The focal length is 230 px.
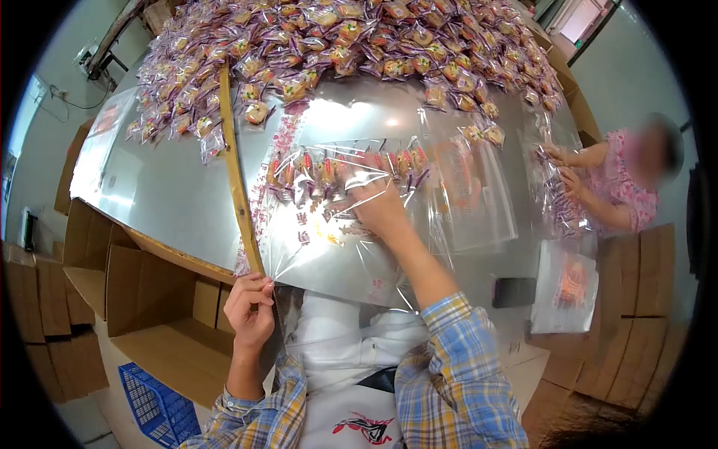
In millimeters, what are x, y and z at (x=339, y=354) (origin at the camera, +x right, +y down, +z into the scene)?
(-32, 295, 455)

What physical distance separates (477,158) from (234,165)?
0.621 meters

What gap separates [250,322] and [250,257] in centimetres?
17.5

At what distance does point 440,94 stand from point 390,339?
661 millimetres

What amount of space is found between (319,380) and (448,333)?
0.321m

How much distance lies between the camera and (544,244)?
50.5cm

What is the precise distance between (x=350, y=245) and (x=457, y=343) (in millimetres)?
284

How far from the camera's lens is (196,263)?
44.5 centimetres

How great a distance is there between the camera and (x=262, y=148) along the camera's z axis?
1.690 ft

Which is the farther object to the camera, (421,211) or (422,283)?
(421,211)

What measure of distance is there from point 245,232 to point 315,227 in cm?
14.9

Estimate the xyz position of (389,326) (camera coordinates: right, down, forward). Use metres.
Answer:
(0.087, 0.260, 0.528)

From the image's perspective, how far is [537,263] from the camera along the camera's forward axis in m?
0.499

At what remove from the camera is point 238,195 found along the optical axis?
0.447 m

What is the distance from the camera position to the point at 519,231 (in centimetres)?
52.3

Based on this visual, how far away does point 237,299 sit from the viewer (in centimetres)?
28.1

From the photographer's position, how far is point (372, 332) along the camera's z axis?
0.544 metres

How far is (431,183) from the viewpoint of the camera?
524mm

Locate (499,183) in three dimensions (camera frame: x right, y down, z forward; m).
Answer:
(0.409, -0.109, 0.548)
